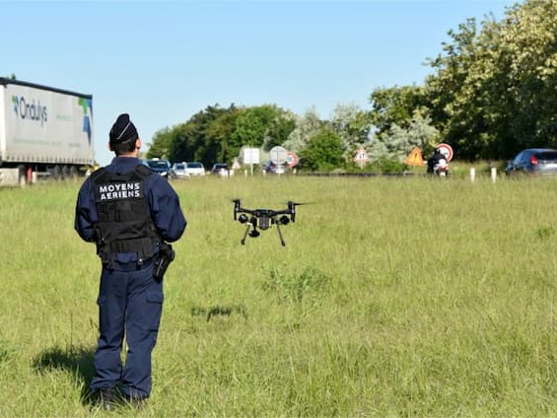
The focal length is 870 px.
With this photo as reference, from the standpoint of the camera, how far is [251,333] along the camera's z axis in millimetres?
8404

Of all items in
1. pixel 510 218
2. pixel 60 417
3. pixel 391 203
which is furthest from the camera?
pixel 391 203

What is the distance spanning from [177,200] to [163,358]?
1823 millimetres

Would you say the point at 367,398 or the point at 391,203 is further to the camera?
the point at 391,203

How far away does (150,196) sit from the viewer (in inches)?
235

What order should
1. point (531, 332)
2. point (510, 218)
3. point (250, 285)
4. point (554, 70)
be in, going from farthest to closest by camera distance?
point (554, 70), point (510, 218), point (250, 285), point (531, 332)

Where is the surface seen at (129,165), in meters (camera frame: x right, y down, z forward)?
(-1.03, -0.30, 6.04)

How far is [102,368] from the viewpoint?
6060 millimetres

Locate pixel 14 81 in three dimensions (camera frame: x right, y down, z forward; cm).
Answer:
(-1139, -551, 3791)

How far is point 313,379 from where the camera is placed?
646 centimetres

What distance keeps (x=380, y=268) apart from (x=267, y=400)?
6659 millimetres

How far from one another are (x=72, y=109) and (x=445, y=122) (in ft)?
124

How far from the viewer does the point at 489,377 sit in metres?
6.55

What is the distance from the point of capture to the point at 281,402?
19.7 feet

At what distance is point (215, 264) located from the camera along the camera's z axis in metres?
13.5

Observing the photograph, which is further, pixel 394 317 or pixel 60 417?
pixel 394 317

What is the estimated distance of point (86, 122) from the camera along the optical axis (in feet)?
154

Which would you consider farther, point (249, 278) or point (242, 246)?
point (242, 246)

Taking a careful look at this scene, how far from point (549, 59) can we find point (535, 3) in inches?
557

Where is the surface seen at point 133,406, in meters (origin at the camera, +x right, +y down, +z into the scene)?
(-0.99, 1.35, 5.98)

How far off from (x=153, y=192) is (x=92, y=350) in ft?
8.56

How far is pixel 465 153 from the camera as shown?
6970cm

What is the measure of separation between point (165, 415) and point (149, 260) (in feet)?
3.42
